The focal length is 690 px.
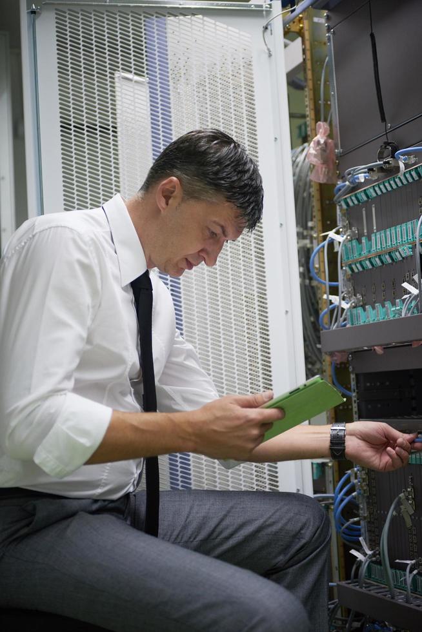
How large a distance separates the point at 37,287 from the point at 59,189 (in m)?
0.81

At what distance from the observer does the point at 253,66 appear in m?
2.14

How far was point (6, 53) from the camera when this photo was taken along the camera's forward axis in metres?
2.78

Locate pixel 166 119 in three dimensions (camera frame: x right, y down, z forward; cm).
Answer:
(-13, -58, 207)

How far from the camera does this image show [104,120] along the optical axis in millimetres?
2035

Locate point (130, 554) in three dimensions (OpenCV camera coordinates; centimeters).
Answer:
(-14, 41, 119)

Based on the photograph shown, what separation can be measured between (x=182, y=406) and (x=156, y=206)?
512 mm

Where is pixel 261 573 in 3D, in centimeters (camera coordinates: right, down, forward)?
(12, 61, 165)

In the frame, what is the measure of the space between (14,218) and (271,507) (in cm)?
173

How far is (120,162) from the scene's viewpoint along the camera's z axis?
2.03 m

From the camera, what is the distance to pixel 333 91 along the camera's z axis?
6.60ft

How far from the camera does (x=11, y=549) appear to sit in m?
1.27

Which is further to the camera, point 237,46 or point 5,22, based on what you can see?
point 5,22

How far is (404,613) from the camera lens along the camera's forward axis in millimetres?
1626

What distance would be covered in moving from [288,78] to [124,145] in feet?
3.64

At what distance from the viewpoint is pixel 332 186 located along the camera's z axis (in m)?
2.41

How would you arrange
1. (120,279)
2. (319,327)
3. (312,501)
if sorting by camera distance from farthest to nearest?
(319,327)
(312,501)
(120,279)

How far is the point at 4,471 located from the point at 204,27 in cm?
148

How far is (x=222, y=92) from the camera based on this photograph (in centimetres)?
211

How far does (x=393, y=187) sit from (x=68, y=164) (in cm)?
92

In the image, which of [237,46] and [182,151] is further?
[237,46]

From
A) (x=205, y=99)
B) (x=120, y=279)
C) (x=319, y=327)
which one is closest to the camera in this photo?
(x=120, y=279)

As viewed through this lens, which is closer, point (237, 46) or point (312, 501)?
point (312, 501)
